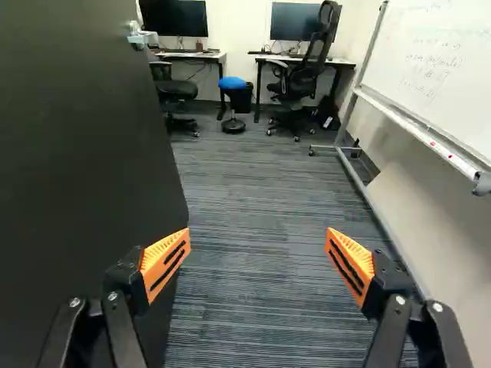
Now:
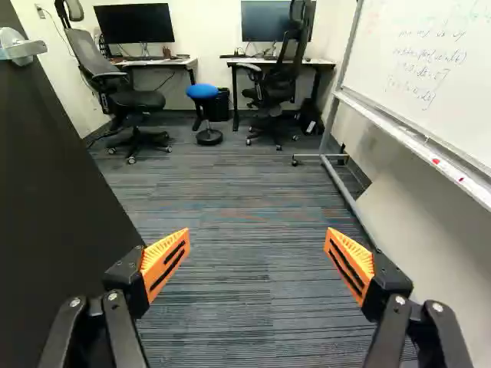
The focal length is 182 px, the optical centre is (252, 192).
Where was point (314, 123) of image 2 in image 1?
[331, 118]
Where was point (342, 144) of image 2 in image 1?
[356, 139]
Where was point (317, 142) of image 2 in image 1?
[332, 136]
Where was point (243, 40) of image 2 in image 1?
[270, 38]
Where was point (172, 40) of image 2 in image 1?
[205, 35]
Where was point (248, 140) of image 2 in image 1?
[268, 131]
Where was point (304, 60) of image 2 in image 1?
[327, 60]
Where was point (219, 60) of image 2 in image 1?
[246, 56]
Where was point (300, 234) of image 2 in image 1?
[314, 210]
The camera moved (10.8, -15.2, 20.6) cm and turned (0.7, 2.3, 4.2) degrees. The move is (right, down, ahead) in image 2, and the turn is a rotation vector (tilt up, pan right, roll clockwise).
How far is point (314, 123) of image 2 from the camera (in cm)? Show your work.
In image 1: (331, 118)
Lens distortion: small
Without the rotation = (331, 118) rotated by (-0.7, -2.3, -4.2) degrees = (317, 117)
Disparity in y = 117 − 123 = -6 px, too small to triangulate
Depth by eye ≈ 230.4 cm
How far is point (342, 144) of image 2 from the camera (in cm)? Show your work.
In image 1: (356, 139)
Lens distortion: small
Without the rotation = (356, 139) rotated by (-0.7, -2.3, -4.2) degrees = (342, 135)
Disparity in y = 135 − 144 = -9 px, too small to triangulate
Depth by eye ≈ 193.5 cm
